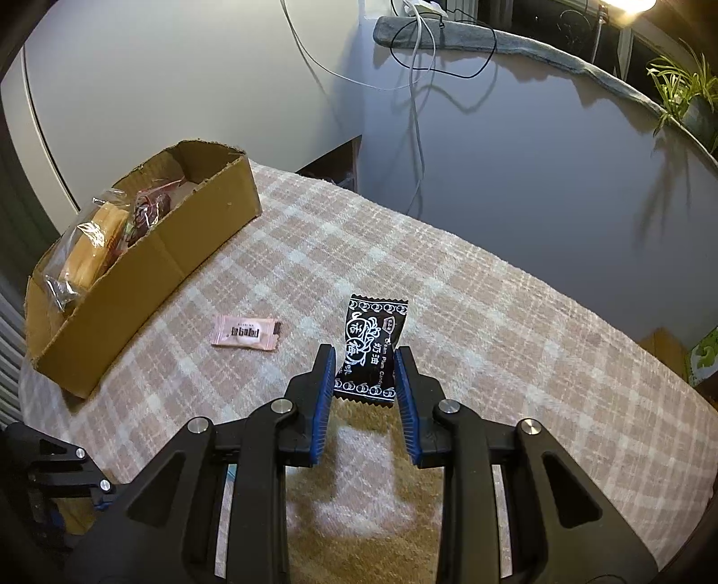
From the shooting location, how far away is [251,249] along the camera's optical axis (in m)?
0.215

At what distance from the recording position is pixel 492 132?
1.468 ft

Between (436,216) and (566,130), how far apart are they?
401mm

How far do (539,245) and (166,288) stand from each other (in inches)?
26.60

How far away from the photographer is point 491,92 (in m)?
0.390

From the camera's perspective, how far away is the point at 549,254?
1.739 ft

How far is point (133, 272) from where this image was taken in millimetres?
144

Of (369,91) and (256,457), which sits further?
(369,91)

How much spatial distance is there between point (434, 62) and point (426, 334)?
21.32 inches

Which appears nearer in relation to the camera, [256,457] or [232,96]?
[256,457]

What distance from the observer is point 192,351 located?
0.524ft

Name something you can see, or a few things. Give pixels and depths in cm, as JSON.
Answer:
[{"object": "red wrapper", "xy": [150, 210], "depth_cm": 16.8}, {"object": "black candy packet", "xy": [372, 345], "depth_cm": 12.1}]

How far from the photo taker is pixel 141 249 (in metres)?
0.143

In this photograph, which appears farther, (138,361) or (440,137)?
(440,137)

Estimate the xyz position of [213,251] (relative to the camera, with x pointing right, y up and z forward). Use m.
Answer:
(-0.127, 0.028, 0.212)

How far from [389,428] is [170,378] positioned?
14.5 centimetres

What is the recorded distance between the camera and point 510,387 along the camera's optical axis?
14.2 cm

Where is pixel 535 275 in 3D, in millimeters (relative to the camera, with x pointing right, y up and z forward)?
(436, 22, 593)
